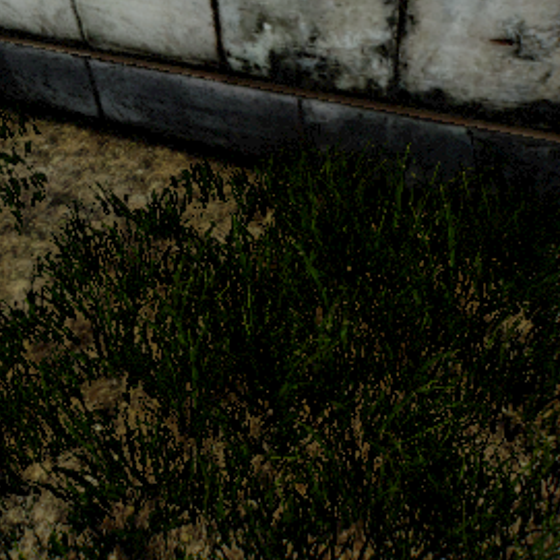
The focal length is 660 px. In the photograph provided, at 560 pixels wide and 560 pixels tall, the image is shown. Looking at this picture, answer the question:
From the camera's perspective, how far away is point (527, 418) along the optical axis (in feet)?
12.1

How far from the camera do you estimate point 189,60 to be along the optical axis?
15.1 ft

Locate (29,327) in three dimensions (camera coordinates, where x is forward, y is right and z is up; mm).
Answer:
(4131, -1602, -286)

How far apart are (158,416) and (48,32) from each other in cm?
322

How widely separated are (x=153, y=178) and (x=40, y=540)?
2.76 metres

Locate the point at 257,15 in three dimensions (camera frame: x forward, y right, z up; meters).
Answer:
(4.10, -0.15, 1.72)

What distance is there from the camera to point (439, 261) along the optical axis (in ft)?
13.1

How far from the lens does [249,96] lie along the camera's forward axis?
4.58m

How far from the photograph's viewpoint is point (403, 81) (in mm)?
4055

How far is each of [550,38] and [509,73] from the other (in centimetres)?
30

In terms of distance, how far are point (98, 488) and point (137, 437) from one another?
1.10ft

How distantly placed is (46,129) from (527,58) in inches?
159

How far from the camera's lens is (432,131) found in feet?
13.8

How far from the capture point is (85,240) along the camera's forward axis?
4230 millimetres

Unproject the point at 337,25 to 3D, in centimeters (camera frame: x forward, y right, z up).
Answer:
(393, 34, 157)

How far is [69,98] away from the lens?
5395 millimetres

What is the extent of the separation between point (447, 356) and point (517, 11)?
6.01ft

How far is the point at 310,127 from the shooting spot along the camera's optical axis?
457cm
